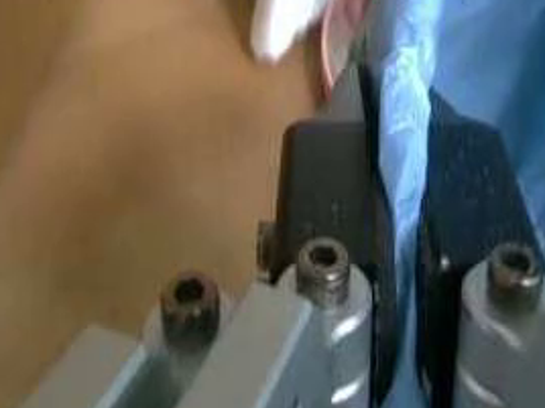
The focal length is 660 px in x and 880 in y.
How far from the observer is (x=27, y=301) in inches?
19.30

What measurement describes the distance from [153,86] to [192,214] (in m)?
0.105

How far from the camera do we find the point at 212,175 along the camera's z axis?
55.5 cm

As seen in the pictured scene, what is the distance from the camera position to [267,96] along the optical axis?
598mm

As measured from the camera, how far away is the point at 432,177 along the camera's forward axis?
0.106 meters

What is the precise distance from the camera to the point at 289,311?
0.275ft

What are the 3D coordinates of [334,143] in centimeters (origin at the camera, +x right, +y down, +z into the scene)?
(1.1, -0.8, 11.3)

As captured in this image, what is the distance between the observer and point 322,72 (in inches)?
24.35

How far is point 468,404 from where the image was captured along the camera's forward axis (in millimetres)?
96

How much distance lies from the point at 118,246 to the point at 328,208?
432mm

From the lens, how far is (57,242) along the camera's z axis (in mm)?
512

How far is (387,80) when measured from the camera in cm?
10.5

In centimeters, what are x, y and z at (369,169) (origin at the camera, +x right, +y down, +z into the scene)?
(1.6, -0.4, 10.8)

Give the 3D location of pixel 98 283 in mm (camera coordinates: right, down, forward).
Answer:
(-126, 42, 502)
